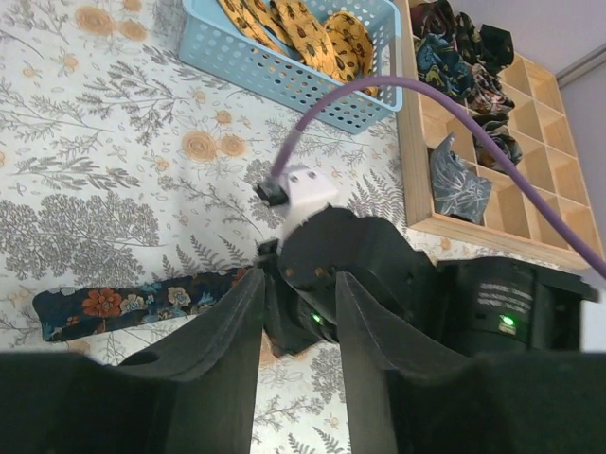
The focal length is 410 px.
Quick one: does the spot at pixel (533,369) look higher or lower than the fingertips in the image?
Lower
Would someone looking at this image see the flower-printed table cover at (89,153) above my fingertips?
Yes
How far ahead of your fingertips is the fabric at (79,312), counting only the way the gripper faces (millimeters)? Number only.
70
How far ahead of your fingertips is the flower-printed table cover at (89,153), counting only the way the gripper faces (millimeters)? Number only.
240
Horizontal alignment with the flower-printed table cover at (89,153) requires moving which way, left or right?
left
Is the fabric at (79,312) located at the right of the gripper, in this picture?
No
